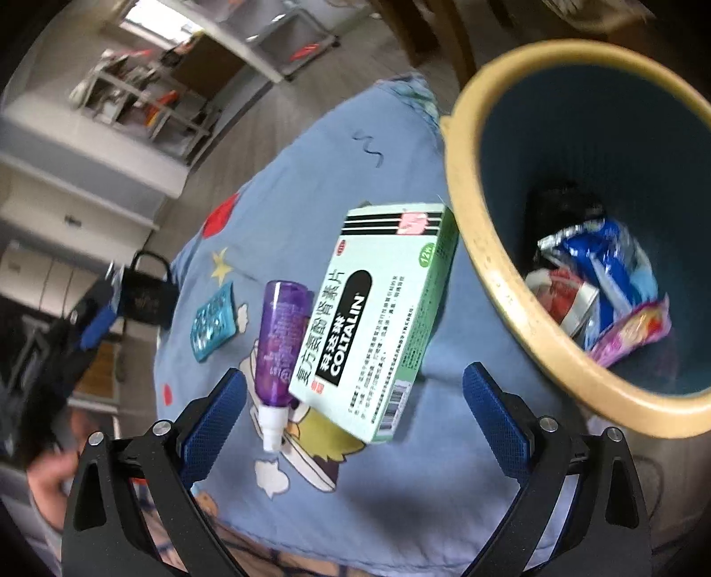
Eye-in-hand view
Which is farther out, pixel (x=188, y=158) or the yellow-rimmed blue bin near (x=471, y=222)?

pixel (x=188, y=158)

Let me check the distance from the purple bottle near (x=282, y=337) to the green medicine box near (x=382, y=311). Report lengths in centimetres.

about 8.1 cm

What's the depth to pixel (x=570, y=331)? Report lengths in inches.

about 8.1 in

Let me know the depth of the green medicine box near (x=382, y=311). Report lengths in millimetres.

about 136 mm

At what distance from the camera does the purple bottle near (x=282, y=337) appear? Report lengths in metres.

about 0.181 m

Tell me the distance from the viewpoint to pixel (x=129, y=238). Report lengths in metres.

about 2.011 m

